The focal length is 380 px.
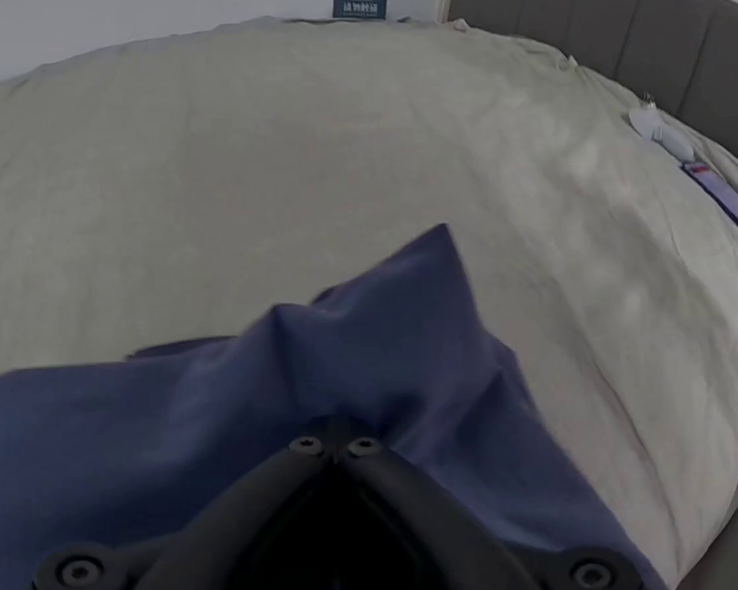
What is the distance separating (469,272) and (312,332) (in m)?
0.12

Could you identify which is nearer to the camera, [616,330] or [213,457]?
[213,457]

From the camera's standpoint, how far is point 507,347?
7.19 inches

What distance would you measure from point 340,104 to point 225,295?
26.6 centimetres

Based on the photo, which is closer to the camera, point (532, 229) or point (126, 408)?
point (126, 408)

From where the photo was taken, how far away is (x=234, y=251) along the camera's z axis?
204mm

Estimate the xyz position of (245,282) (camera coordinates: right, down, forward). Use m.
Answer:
(-0.066, -0.006, 0.191)

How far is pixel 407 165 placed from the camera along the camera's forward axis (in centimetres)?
29.0

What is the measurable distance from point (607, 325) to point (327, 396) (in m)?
0.18

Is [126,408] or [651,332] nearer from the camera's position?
[126,408]

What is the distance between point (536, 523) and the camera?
4.67 inches

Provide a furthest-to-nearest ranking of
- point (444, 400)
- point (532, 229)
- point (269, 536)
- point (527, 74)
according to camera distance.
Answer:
point (527, 74) → point (532, 229) → point (444, 400) → point (269, 536)

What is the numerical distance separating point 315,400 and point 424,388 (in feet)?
0.13

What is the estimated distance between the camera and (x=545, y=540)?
11.3 centimetres

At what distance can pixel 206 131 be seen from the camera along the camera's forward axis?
29.2 centimetres

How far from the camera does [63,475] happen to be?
99 mm

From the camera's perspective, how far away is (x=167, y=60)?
45.9 cm

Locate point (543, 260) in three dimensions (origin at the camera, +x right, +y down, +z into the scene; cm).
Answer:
(11.8, -2.1, 23.6)

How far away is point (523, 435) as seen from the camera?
0.472 feet

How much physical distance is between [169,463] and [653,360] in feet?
0.85

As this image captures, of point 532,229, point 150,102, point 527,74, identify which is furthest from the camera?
point 527,74

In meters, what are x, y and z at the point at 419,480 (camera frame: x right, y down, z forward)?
(0.012, 0.042, 0.078)

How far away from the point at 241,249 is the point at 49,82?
2.031ft
